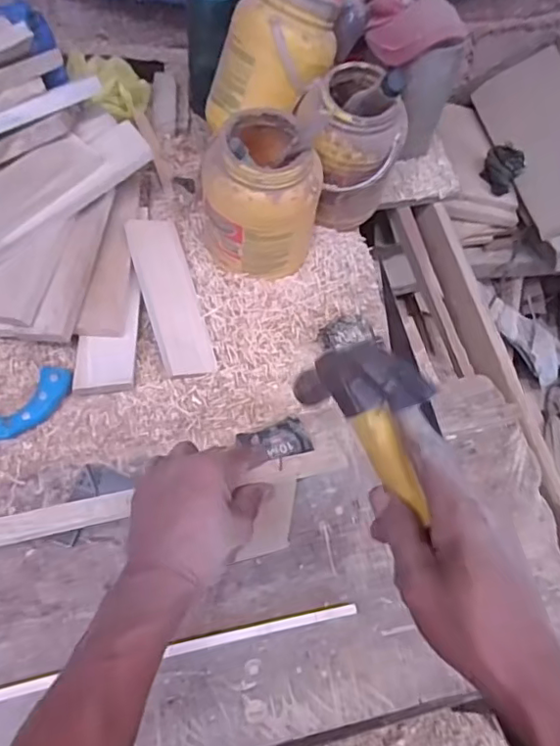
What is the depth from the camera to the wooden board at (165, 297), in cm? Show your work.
Edge pixels: (146, 220), (193, 375)
True size across the line of sight ≈ 22.7 cm
Size in pixels = √((193 − 146)² + (375 − 220)²) = 162 px
Focal length ≈ 570 px
Distance = focal length × true size / size in pixels = 570 × 22.7 / 162 = 79.9 cm
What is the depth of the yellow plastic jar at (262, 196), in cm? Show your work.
Edge pixels: (261, 109), (261, 277)
True size across the line of sight ≈ 23.4 cm
Size in pixels = 277 − 109 = 168 px
Distance = focal length × true size / size in pixels = 570 × 23.4 / 168 = 79.4 cm
